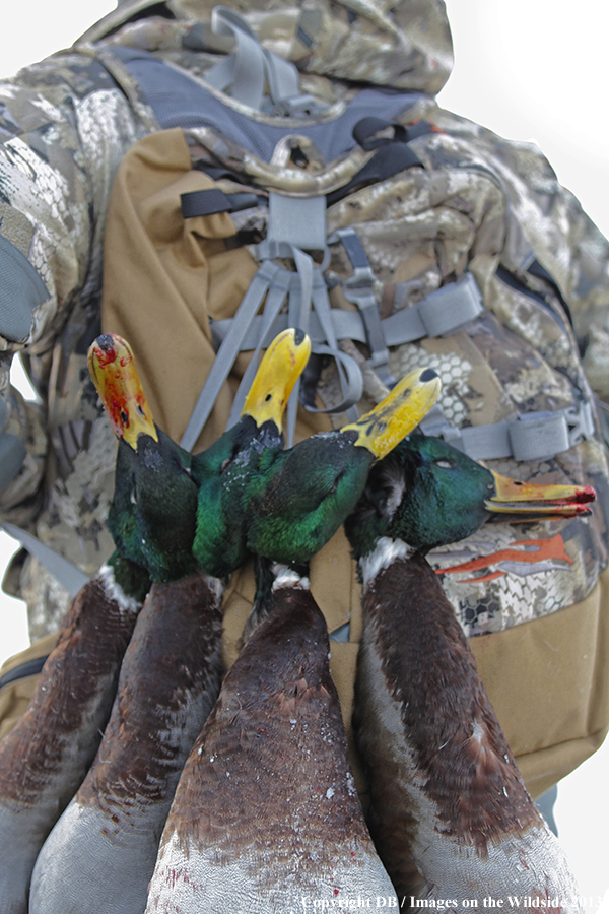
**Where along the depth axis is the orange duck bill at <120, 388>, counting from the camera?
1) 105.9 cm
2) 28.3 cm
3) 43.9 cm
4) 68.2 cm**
3

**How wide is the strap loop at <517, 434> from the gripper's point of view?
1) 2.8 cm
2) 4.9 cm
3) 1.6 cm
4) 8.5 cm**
1

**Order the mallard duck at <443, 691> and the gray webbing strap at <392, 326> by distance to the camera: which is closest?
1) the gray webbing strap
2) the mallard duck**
2

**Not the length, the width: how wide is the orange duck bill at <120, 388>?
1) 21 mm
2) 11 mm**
1

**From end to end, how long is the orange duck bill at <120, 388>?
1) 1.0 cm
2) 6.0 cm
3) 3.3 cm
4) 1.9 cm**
2

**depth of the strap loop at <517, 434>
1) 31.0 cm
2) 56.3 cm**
2

